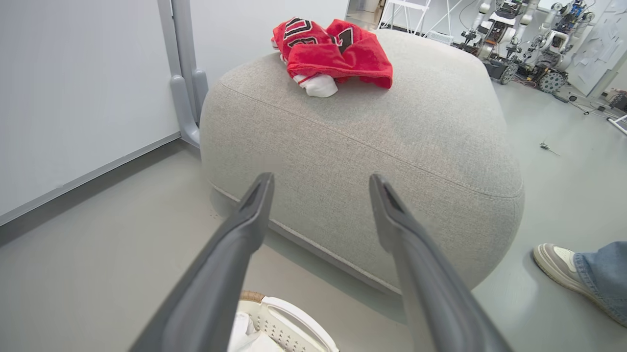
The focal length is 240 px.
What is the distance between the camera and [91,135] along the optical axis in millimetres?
517

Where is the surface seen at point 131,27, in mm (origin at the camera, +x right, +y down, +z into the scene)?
(-400, -345, 489)

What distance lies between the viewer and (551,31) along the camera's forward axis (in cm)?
210.1

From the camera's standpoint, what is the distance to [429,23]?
2684mm

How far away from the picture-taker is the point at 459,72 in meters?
0.582

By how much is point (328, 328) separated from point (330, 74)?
463 mm

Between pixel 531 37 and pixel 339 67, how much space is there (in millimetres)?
3141

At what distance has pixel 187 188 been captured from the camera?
66.0 centimetres

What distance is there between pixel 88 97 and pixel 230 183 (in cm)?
36.1

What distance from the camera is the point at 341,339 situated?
448mm

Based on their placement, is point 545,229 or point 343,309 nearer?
point 343,309

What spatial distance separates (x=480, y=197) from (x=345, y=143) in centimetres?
19.4

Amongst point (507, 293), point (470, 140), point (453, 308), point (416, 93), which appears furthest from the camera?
point (507, 293)

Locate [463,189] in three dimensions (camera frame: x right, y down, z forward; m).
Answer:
(0.195, 0.006, 0.309)

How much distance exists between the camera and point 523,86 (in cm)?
244.4

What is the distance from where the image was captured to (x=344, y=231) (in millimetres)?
398

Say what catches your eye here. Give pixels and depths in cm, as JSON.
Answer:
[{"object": "seat", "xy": [367, 137], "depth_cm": 34.7}]
